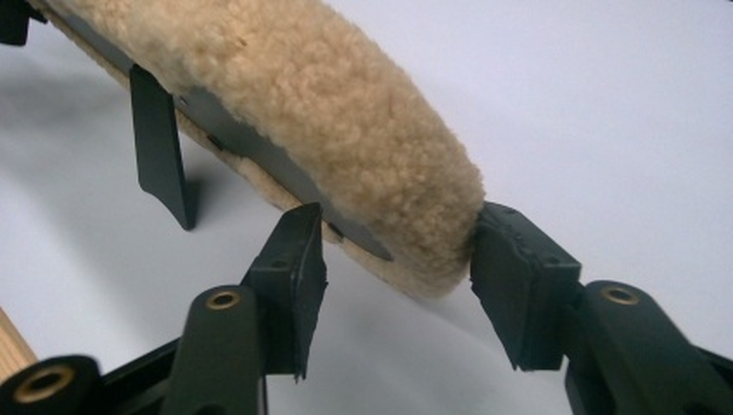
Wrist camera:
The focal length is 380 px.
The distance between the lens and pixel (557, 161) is 217 millimetres.
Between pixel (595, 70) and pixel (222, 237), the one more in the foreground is pixel (222, 237).
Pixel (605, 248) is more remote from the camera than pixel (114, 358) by 28 millimetres.
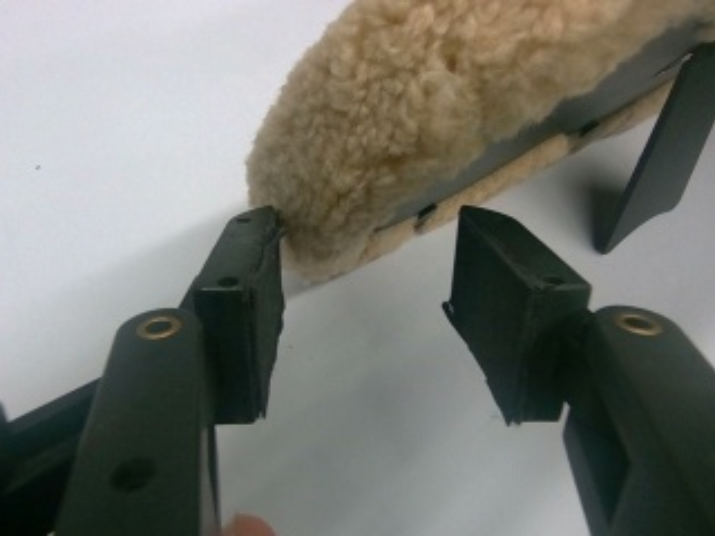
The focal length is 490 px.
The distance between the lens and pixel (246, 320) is 78 millimetres.
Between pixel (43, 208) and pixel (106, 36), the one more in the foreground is pixel (43, 208).
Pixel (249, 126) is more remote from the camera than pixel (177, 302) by 41 millimetres.
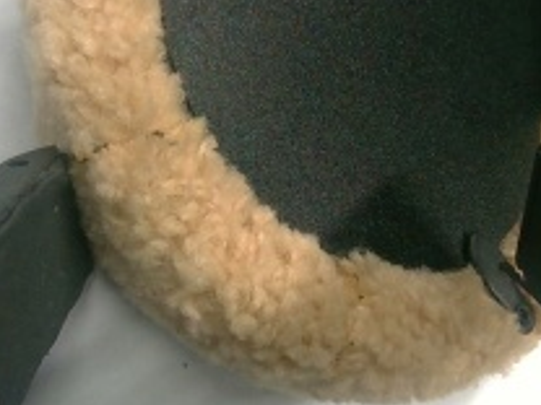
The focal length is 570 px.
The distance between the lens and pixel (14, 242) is 68 millimetres.
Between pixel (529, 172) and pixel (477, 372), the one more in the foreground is pixel (477, 372).
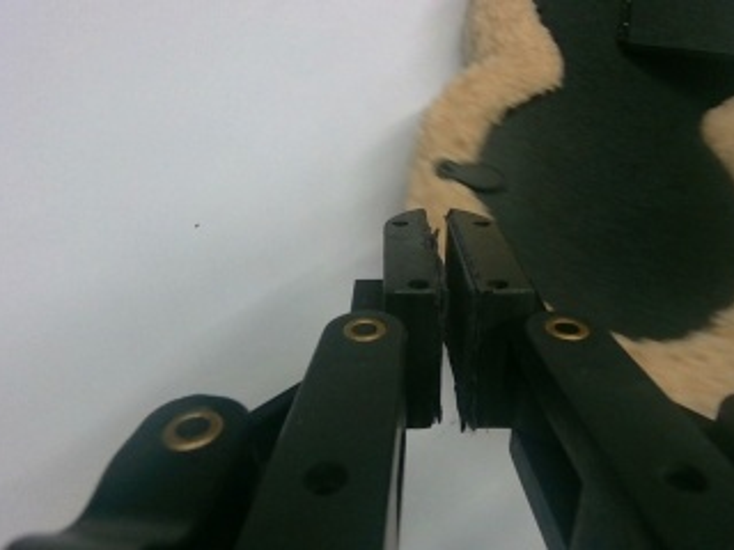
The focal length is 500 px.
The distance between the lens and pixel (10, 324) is 145 millimetres.
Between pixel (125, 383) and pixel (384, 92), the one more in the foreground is pixel (125, 383).
